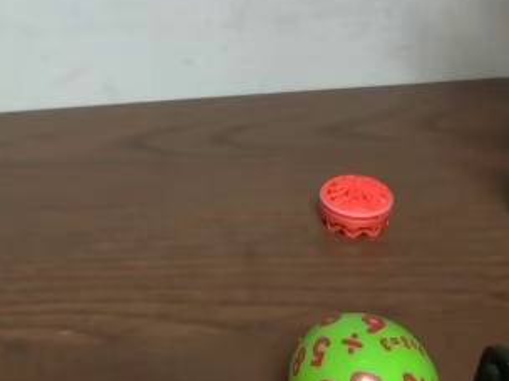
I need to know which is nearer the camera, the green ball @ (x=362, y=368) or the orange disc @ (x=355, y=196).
The green ball.
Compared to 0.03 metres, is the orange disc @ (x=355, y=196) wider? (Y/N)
Y.
